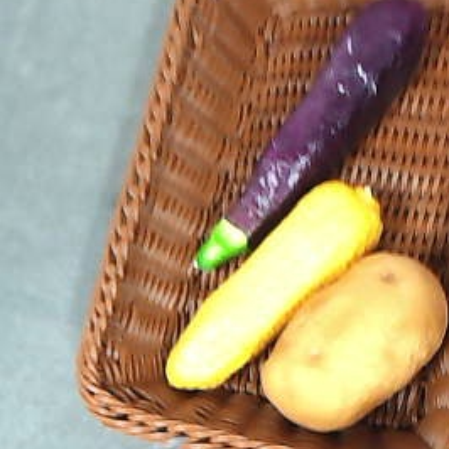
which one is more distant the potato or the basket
basket
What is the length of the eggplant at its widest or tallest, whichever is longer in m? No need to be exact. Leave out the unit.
0.15
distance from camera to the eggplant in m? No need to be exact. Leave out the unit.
0.38
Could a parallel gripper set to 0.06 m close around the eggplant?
yes
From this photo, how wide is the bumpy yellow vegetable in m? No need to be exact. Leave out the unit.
0.03
